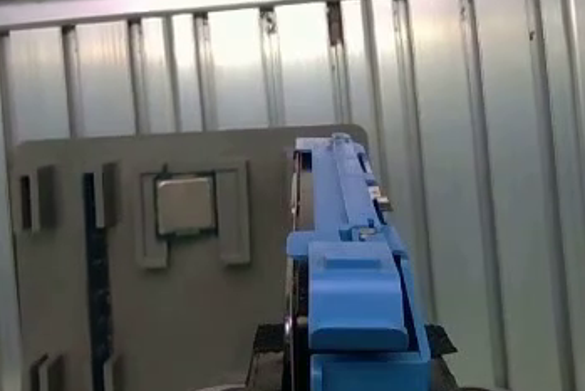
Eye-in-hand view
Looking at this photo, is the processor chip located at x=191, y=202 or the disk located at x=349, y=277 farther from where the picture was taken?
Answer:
the processor chip
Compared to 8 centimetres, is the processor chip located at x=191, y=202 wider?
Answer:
no
